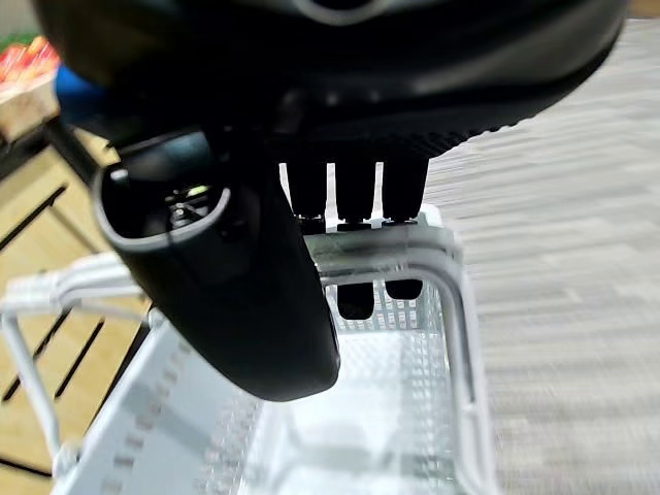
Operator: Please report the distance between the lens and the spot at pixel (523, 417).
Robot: 0.600 metres
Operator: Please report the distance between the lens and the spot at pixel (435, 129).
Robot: 0.068 metres
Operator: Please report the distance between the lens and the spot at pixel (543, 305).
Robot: 0.759 metres
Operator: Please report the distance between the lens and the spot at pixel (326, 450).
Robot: 0.388 metres
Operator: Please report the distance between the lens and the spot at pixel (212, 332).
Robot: 0.066 metres
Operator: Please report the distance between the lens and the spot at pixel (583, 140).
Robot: 1.219 metres
